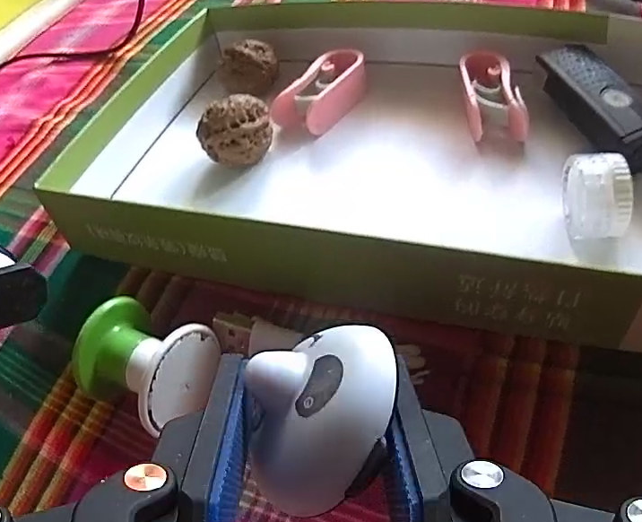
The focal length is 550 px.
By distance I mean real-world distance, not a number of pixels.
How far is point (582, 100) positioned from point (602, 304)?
0.312 ft

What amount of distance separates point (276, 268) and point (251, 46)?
0.436ft

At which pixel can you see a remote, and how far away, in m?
(606,107), 0.179 m

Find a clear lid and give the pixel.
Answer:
[597, 196]

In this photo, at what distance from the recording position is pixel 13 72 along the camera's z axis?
359 mm

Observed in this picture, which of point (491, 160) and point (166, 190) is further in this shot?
point (166, 190)

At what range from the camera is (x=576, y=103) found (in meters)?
0.191

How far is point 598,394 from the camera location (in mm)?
139

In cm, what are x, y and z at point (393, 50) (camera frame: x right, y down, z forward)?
(3.5, -10.0, 25.0)

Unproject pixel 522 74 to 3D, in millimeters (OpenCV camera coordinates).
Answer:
(94, -85, 234)

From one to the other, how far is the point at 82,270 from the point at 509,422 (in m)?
0.165

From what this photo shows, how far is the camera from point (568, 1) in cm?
28.2

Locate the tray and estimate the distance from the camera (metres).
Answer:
(355,259), 0.150 metres

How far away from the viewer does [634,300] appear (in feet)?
0.409

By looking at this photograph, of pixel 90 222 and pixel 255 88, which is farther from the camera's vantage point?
pixel 255 88

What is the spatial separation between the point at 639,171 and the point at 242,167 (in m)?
0.160

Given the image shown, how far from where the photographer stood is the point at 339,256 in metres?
0.151

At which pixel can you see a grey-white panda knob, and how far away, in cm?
(324, 412), 9.7 cm

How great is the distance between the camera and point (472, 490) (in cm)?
7.7

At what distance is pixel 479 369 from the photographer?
0.501 feet
